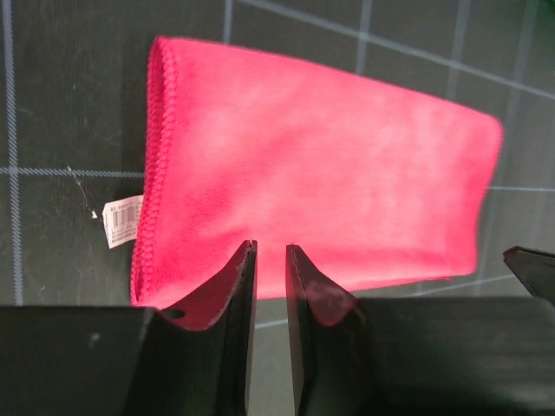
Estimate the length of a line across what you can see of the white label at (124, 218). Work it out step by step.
Real span ≈ 2.3 cm
Opposite edges: (121, 200), (129, 240)
Span in the image = sqrt((129 - 121)^2 + (240 - 200)^2) = 41 px
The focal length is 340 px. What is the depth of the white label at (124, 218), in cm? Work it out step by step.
Depth = focal length * real span / span in the image = 340 * 2.3 / 41 = 19.1 cm
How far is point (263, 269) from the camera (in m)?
0.217
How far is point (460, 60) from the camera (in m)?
0.305
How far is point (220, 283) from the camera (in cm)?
9.7
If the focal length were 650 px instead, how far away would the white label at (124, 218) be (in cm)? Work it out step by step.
Depth = focal length * real span / span in the image = 650 * 2.3 / 41 = 36.5 cm
